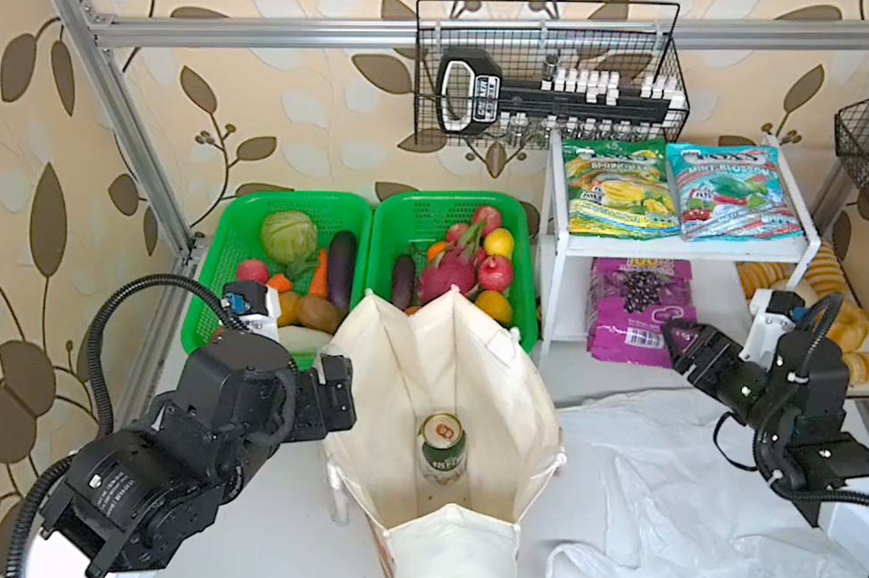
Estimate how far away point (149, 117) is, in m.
1.063
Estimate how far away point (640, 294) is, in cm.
84.8
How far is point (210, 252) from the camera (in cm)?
109.3
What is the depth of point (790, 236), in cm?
74.9
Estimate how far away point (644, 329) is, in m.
0.818
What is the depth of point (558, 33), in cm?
91.2
